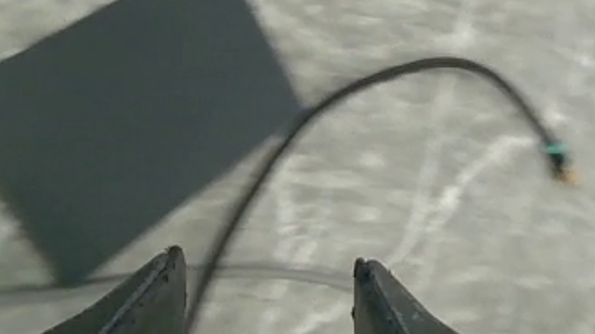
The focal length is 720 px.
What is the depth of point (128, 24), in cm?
33.4
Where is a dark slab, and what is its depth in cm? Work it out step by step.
Pixel: (99, 128)
Opposite edges: (76, 23), (179, 205)
Size in the image = √((179 - 76)² + (205 - 23)²) = 209 px
True size ≈ 9.7 cm
Distance = focal length · true size / size in the image = 720 · 9.7 / 209 = 33.4 cm
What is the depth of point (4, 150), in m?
0.300
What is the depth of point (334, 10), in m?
0.438
